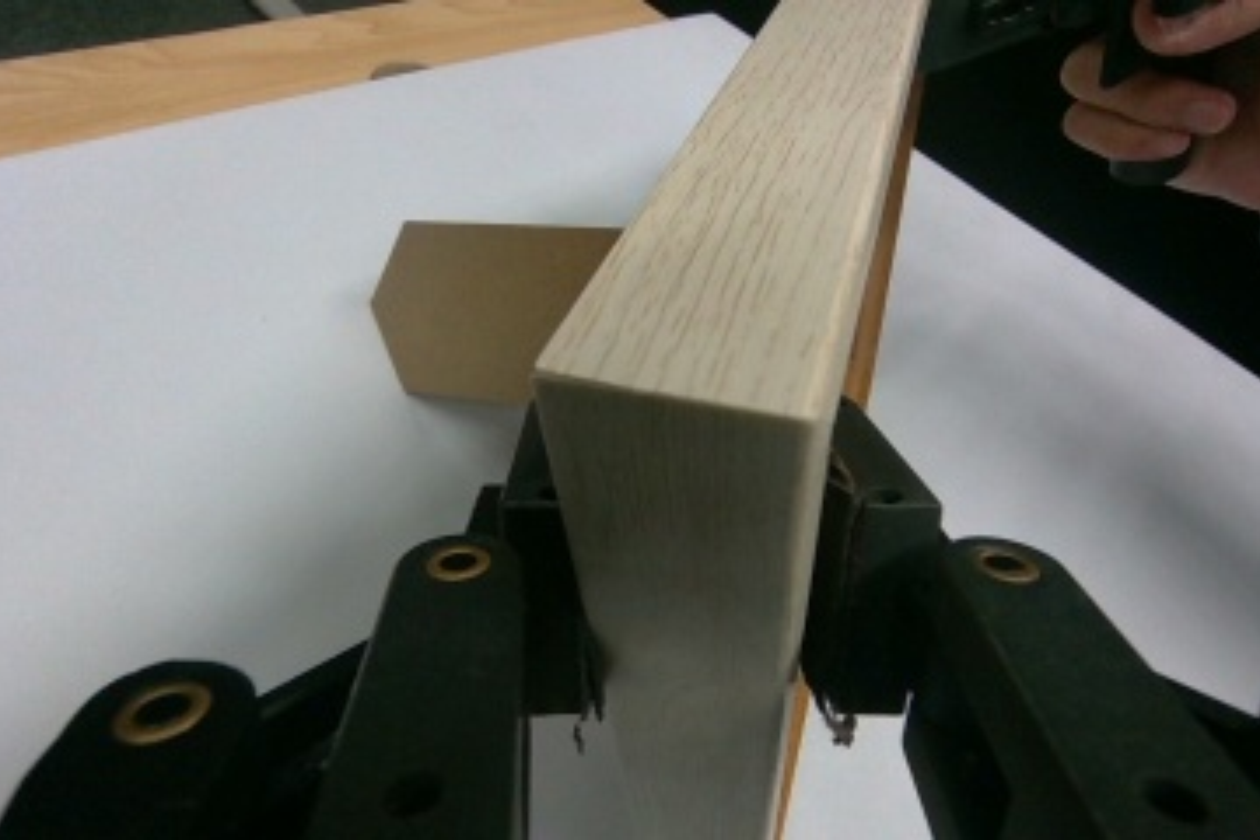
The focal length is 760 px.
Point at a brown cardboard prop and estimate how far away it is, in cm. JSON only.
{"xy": [477, 306], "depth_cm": 25.3}
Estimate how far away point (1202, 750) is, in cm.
4.8
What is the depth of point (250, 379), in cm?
26.4
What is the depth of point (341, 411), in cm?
26.6
